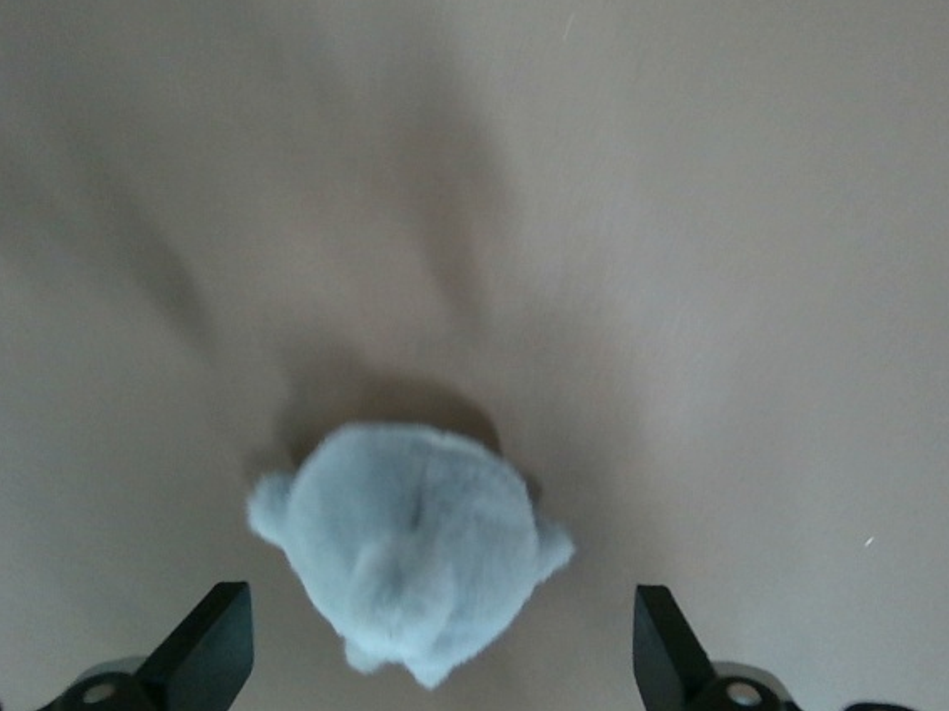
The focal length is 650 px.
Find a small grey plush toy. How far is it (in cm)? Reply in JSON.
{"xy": [409, 532], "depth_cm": 20.8}
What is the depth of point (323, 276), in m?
0.211
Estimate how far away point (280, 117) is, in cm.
18.7
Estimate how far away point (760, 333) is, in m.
0.239
